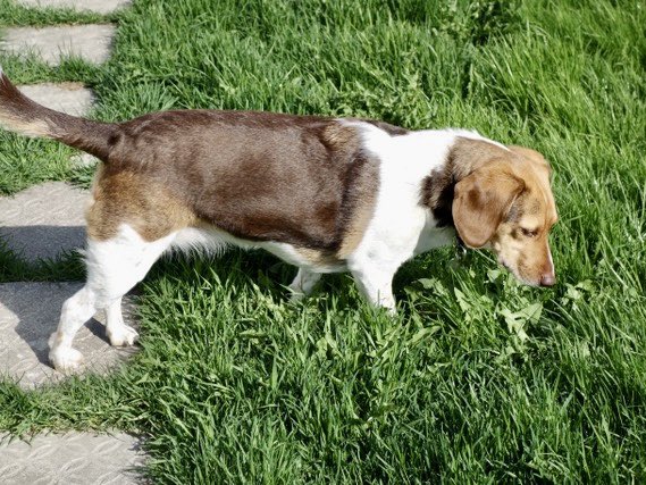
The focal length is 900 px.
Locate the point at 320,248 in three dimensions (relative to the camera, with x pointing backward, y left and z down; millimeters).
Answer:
(-4086, 10, 26)

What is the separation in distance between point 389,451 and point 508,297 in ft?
3.52

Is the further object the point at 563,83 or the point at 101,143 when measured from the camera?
the point at 563,83

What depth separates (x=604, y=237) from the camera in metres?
4.33

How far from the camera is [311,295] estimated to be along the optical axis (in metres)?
4.36

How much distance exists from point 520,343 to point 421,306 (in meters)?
0.59

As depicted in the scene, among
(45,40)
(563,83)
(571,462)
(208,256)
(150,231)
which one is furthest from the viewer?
(45,40)

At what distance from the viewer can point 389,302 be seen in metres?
4.18

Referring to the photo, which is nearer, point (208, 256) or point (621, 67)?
point (208, 256)

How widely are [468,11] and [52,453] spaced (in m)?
4.08

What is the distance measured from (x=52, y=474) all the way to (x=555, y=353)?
82.9 inches

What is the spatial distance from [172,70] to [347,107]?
1281 mm

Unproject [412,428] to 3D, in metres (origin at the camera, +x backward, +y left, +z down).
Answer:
(-3.49, -0.35, 0.72)

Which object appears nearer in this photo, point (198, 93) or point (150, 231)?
point (150, 231)

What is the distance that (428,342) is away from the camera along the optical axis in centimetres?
402

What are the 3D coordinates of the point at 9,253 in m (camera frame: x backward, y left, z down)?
(-4.74, 1.65, 0.06)

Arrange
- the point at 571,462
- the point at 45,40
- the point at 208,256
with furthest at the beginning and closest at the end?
the point at 45,40 → the point at 208,256 → the point at 571,462

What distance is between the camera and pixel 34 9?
6.98 metres

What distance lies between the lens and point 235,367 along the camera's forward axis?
3859mm

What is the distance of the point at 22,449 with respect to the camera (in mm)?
3665

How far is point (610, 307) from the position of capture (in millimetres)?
3961

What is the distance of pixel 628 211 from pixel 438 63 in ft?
5.64

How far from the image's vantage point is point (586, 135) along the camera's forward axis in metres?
5.14
